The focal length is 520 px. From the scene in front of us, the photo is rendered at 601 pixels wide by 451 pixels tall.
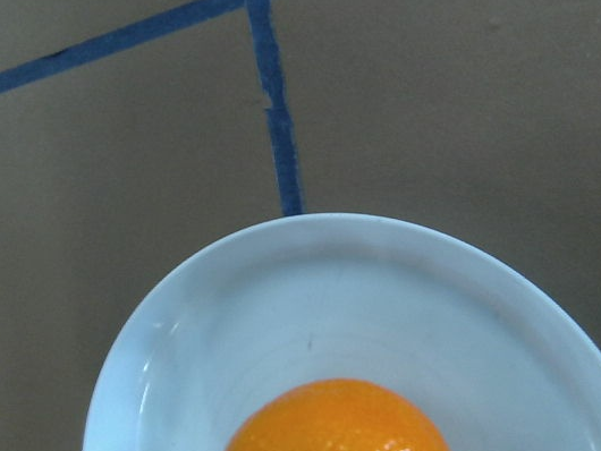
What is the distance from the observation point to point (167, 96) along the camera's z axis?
0.216 m

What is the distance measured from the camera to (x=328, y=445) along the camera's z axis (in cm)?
14.0

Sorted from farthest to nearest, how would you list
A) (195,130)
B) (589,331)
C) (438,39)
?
(195,130) > (438,39) > (589,331)

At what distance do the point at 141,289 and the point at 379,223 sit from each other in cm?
10.6

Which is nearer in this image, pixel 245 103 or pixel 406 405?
pixel 406 405

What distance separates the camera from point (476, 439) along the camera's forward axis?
17.1 centimetres

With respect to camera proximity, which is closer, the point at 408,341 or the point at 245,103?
the point at 408,341

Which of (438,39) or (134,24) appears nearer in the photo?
(438,39)

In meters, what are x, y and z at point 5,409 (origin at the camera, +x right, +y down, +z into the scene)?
(-0.132, 0.083, 0.231)

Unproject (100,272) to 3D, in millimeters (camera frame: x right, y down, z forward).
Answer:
(-85, 20, 221)

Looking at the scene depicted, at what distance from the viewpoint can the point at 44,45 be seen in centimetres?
23.7

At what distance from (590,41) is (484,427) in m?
0.130

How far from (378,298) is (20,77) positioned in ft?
0.626

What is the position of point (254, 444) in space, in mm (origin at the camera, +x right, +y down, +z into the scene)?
(-13, 61, 146)

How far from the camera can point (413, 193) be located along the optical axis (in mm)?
185

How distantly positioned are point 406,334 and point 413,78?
0.090 m

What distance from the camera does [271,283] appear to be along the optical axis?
0.190 meters

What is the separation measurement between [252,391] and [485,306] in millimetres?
89

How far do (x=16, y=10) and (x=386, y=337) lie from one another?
0.222 metres

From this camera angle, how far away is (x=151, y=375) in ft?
0.662

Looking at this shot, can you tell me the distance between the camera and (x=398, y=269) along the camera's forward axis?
0.576 ft

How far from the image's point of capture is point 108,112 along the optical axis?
0.224 m

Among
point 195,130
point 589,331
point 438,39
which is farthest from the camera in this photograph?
point 195,130
